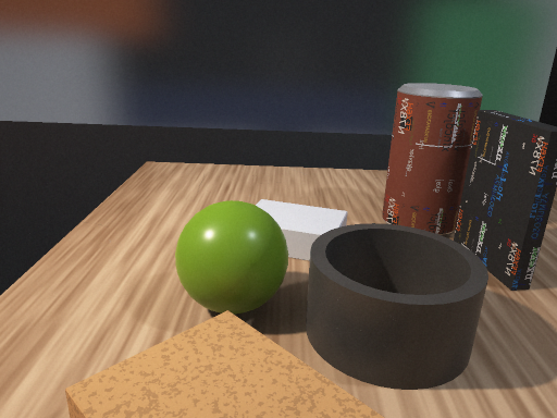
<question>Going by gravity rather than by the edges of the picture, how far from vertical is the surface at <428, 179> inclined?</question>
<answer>0 deg</answer>
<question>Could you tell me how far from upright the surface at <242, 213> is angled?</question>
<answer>71 deg</answer>
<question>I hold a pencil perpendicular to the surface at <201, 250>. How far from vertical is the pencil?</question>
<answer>62 deg</answer>
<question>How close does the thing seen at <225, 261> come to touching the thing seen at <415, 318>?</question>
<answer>14 mm</answer>
